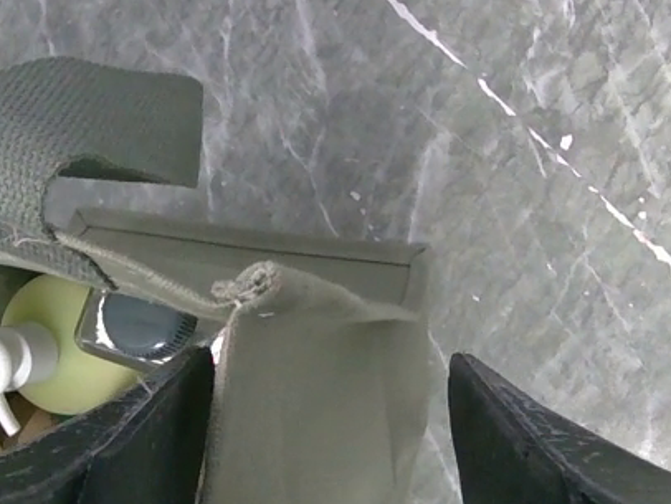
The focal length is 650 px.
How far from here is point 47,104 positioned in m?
0.15

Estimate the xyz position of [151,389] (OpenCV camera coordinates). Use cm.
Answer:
(-3.3, 2.4, 11.4)

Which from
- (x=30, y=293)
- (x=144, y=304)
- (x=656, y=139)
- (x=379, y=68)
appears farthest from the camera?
(x=379, y=68)

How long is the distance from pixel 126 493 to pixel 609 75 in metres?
0.37

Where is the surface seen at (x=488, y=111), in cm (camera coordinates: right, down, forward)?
(9.2, -8.4, 39.1)

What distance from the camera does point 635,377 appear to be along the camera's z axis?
1.229ft

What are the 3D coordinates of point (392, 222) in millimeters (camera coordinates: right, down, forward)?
(36, -18, 406)

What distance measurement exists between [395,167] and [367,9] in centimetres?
10.0

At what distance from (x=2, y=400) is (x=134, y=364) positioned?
0.220 feet

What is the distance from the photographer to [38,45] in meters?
0.46

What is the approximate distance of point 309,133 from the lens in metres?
0.42

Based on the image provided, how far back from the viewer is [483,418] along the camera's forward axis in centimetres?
11.8

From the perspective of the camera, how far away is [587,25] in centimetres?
37.6

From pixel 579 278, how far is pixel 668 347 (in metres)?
0.06

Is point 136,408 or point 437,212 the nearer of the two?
point 136,408

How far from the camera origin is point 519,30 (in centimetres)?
38.5

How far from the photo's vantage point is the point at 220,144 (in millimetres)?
432

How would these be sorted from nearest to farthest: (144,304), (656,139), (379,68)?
(144,304)
(656,139)
(379,68)

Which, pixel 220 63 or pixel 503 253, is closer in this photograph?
pixel 503 253

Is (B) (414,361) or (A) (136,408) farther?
(B) (414,361)

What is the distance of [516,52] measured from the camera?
386mm

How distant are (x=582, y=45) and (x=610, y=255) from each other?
12.3 centimetres
